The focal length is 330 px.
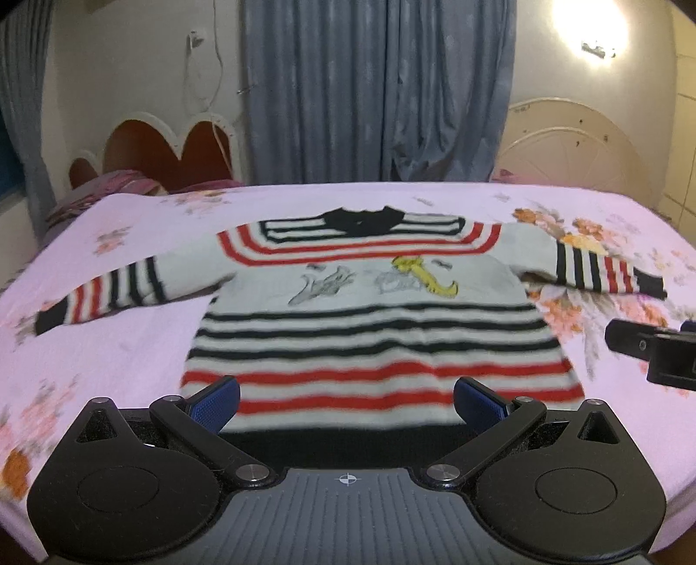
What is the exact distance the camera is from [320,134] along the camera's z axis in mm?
1684

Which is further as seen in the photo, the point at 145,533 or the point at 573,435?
the point at 573,435

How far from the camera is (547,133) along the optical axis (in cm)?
163.2

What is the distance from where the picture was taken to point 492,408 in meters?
0.102

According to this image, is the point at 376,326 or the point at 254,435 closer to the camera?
the point at 254,435

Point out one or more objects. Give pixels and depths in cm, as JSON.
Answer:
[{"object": "small white sweater", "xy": [366, 330], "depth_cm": 37.5}, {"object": "pink floral bed sheet", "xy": [131, 348], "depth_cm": 35.1}]

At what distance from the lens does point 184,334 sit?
0.375m

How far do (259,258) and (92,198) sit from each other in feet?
4.674

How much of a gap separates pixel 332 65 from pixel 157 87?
3.730 feet

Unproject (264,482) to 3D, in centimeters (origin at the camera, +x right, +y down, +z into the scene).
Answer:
(-1.8, 3.9, 5.9)

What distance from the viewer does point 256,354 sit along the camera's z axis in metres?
0.348

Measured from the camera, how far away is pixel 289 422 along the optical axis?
28.0 centimetres

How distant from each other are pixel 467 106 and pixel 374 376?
173.0cm

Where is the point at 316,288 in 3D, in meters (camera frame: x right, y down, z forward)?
(-0.045, -0.015, 0.452)

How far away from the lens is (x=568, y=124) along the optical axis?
157.3cm

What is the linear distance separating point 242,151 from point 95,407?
199.4cm

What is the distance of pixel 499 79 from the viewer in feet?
4.489
